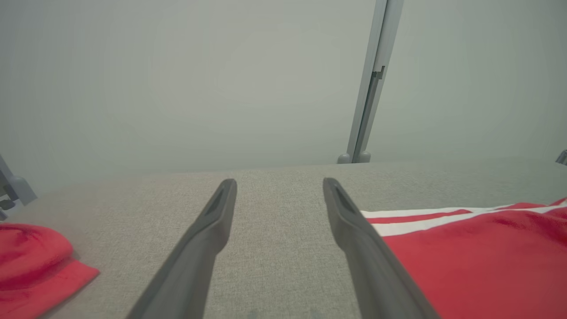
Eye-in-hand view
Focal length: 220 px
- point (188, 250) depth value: 67 mm
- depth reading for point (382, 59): 580 mm
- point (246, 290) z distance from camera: 182 mm
